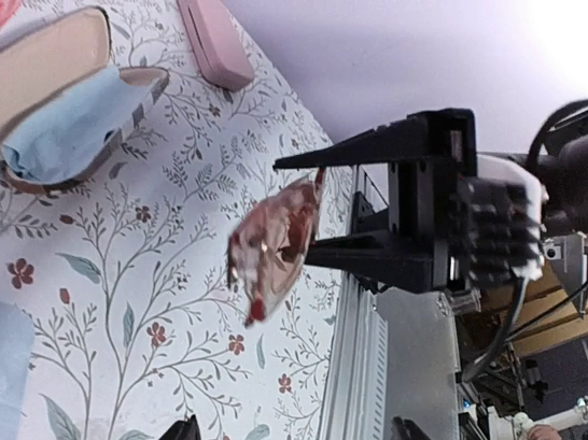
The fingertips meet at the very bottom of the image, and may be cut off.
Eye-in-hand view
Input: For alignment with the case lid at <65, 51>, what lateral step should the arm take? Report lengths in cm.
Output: 16.6 cm to the left
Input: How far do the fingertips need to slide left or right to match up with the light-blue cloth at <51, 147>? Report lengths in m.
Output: 0.149 m to the left
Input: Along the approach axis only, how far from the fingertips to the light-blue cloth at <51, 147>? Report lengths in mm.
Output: 133 mm
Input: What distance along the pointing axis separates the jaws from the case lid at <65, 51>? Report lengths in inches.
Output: 7.2 in
